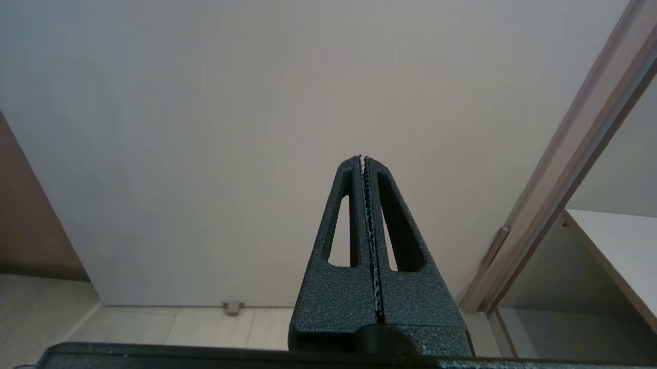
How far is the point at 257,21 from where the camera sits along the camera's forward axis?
0.452 metres

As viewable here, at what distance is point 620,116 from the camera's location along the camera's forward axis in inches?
20.19

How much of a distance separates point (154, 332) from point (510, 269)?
0.868 metres

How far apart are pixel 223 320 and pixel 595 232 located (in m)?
0.827

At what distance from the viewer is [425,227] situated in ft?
2.283

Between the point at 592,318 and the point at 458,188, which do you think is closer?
the point at 458,188

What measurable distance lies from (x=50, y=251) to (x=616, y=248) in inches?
49.29

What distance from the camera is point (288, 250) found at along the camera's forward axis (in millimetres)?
731

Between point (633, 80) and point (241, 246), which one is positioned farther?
point (241, 246)

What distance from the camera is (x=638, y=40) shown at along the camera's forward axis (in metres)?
0.452

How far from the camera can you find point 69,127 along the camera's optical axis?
550 millimetres

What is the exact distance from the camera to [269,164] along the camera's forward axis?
59.4 centimetres

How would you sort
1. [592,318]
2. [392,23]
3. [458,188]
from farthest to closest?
1. [592,318]
2. [458,188]
3. [392,23]

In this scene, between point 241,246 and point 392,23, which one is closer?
point 392,23

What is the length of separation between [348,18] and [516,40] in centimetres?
24.2

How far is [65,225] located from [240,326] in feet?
1.471

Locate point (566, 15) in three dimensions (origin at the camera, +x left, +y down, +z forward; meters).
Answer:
(-0.325, -0.234, 0.449)

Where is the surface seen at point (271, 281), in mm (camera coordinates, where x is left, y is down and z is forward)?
(140, 231, 797)

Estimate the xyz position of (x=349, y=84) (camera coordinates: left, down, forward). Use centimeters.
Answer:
(-3.1, -15.4, 50.6)

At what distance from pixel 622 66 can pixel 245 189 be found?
0.630 meters

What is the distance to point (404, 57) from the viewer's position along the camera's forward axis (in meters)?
0.481

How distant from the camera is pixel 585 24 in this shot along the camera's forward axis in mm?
456

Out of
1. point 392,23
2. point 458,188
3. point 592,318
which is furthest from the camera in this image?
point 592,318
